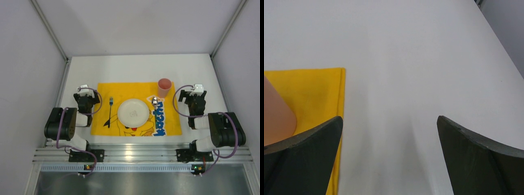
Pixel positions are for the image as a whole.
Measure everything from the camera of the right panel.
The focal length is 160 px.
**Give the 3D distance separating the cup @ 276,117 and the mat @ 313,90.**
Estimated: 87 mm.

**Give the depth of pixel 413,127 relative to the camera.**
The depth is 226 mm.

**Between the mat @ 313,90 and the cup @ 276,117, what's closest to the camera?**
It looks like the cup is nearer.

**Work out how far pixel 466,175 is from the camera's viewpoint.**
The camera is 95 mm from pixel 466,175.

